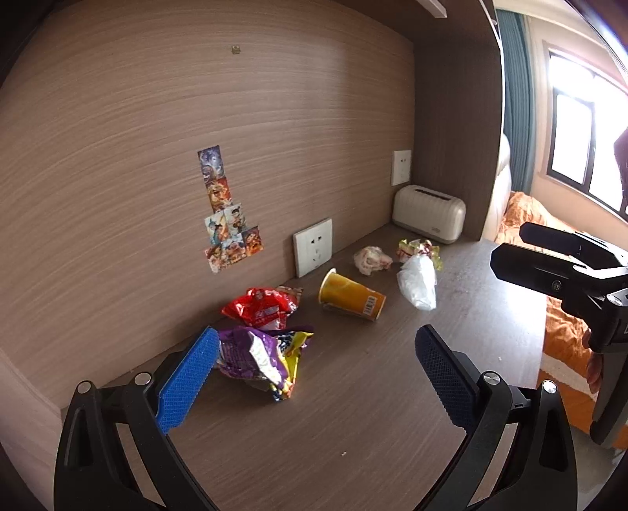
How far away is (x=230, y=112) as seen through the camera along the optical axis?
23.3 cm

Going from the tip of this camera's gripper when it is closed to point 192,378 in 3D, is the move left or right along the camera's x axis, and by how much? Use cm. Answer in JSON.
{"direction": "left", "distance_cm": 4.8}

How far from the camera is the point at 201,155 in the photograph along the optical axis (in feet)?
0.771

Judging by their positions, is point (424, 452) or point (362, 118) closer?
point (424, 452)

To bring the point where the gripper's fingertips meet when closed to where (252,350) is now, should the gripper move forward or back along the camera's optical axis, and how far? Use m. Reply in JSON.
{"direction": "forward", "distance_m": 0.081}

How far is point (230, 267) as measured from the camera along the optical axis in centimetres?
33.0

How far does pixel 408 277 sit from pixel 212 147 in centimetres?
31.6

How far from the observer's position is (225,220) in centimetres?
29.5

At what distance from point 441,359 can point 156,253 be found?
0.958 ft

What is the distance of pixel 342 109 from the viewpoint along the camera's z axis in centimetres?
34.5

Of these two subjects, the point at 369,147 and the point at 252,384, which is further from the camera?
the point at 369,147

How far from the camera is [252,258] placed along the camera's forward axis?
351 mm

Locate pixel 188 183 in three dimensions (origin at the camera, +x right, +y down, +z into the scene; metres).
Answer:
(-0.144, -0.091, 0.240)

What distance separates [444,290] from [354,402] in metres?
0.257

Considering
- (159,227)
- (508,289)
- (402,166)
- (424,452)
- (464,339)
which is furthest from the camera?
(402,166)

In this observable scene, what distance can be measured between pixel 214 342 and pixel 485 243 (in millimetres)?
638

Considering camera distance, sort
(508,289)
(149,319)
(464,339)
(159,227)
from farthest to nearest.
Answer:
1. (508,289)
2. (464,339)
3. (149,319)
4. (159,227)

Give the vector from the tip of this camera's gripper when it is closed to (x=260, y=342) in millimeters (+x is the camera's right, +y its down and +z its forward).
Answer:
(-53, 42, 94)

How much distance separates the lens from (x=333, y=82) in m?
0.306

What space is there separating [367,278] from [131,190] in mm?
382

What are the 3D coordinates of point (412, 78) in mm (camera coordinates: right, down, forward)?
(244, -458, 434)

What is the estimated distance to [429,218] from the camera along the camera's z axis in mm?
500

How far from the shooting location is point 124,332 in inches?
9.36

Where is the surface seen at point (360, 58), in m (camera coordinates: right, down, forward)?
(0.084, -0.369, 0.313)

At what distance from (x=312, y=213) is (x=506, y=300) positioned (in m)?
0.397

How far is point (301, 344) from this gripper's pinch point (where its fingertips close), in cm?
16.1

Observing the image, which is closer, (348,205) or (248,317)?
(248,317)
